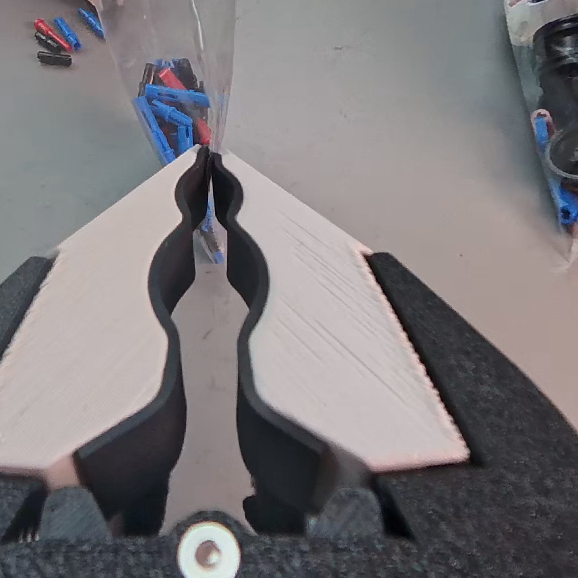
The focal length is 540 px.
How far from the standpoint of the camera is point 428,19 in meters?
0.276

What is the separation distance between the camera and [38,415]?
6.8cm

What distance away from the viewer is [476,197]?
23.3 cm

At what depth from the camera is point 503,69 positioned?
0.874 ft

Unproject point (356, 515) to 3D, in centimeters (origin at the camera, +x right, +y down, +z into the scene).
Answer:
(0.7, 2.3, 6.4)

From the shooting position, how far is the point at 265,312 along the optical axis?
0.086m

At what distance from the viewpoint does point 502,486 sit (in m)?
0.070

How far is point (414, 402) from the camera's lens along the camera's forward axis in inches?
3.02

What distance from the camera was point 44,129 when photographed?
0.224m

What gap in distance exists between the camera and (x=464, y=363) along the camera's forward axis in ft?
0.271
